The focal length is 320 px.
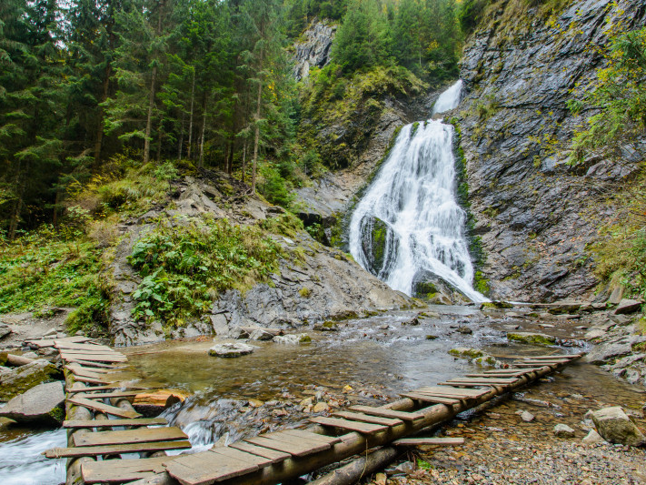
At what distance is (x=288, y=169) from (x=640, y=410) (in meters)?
23.5

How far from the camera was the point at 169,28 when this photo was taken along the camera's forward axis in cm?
1886

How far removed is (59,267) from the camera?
35.6 feet

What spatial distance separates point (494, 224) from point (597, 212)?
16.9ft

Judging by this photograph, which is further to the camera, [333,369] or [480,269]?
[480,269]

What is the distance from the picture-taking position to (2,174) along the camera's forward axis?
1677 cm

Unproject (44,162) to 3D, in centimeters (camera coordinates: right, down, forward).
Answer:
(-1477, -424, 1711)

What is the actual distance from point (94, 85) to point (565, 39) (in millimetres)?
30926

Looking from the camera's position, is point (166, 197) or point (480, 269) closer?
point (166, 197)

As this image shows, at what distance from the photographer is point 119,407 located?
391cm

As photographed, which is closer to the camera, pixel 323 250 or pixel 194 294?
pixel 194 294

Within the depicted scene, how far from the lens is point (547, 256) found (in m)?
16.9

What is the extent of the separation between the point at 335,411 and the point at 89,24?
1018 inches

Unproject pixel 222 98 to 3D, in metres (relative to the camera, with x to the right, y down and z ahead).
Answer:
(-5.73, -8.18, 18.28)

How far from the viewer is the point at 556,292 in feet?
51.0

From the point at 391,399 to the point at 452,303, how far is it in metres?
14.0

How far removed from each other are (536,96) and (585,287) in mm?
14726

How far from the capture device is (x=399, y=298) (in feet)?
48.4

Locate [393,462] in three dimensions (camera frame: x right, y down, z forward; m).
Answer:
(0.61, 1.88, 2.73)

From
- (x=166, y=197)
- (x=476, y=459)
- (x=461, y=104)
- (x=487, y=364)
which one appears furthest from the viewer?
(x=461, y=104)

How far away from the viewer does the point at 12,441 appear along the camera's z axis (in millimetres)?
3542

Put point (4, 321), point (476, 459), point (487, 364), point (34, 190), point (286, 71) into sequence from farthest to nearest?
1. point (286, 71)
2. point (34, 190)
3. point (4, 321)
4. point (487, 364)
5. point (476, 459)

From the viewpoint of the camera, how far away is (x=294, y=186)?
25398mm
